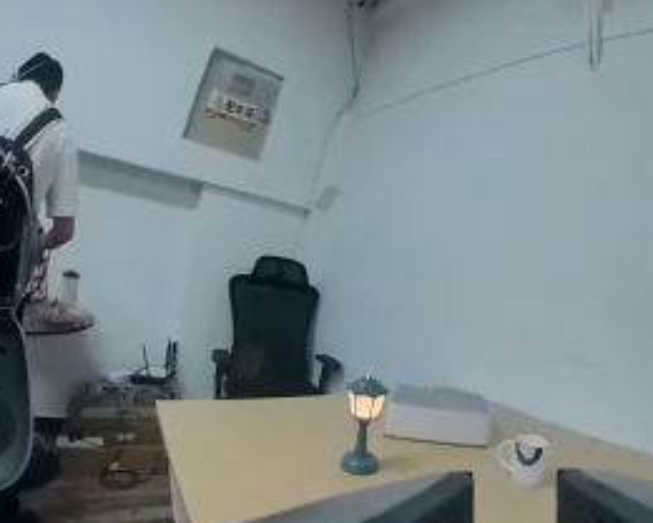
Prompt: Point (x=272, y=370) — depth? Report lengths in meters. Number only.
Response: 2.294

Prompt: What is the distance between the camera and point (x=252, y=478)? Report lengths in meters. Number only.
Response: 0.660

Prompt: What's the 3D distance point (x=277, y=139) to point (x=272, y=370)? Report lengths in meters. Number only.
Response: 1.390

